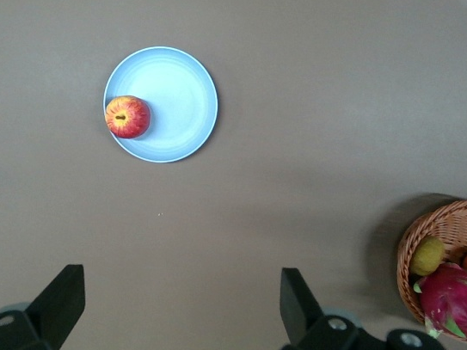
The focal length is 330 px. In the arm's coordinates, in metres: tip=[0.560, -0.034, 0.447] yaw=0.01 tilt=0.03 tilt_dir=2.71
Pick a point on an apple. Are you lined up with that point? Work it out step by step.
Apple: pixel (127, 112)
Going straight down, the gripper lands at: (205, 176)
Error right in the picture ≈ -0.124 m
Error up in the picture ≈ 0.116 m
Picture right, in the arm's axes = (cos(yaw), sin(yaw)) = (cos(0.01), sin(0.01)) = (1.000, 0.010)
Picture up, in the arm's axes = (-sin(yaw), cos(yaw)) = (-0.010, 1.000)
Move = error right × picture right + error up × picture up = -0.124 × (1.000, 0.010) + 0.116 × (-0.010, 1.000) = (-0.125, 0.115) m
New position = tip + move = (0.560, -0.034) + (-0.125, 0.115) = (0.435, 0.081) m
Length of the move = √((-0.125)² + 0.115²) = 0.170 m
Lined up (within 0.02 m)? 0.170 ≥ 0.02, so no
